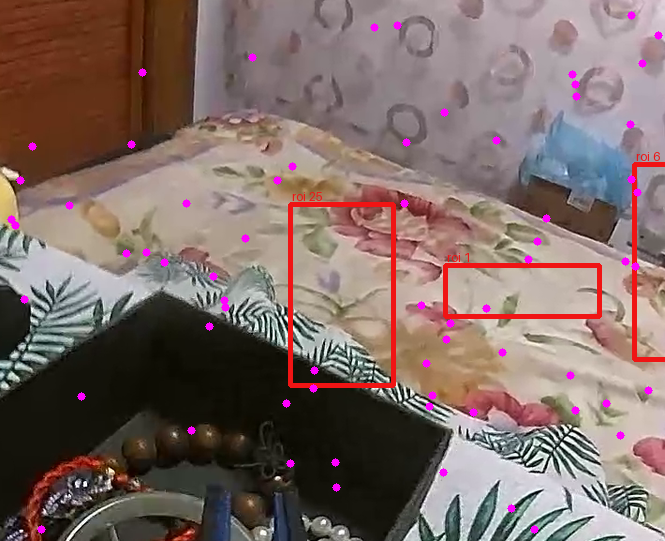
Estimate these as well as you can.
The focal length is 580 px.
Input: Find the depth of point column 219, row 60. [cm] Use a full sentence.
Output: The distance from the camera to point column 219, row 60 is 220.8 centimetres.
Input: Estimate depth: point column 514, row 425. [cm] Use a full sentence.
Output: The camera sees point column 514, row 425 at a depth of 65.4 centimetres.
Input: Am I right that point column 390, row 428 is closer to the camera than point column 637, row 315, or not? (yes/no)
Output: Yes.
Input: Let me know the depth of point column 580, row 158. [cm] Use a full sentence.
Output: The distance from the camera to point column 580, row 158 is 174.3 centimetres.
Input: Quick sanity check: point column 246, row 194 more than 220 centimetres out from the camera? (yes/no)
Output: No.
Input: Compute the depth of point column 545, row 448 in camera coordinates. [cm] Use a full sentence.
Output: Along the camera's viewing axis, point column 545, row 448 is 58.5 centimetres out.
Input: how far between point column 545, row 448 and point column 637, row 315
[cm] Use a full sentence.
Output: Point column 545, row 448 and point column 637, row 315 are 52.9 centimetres apart.
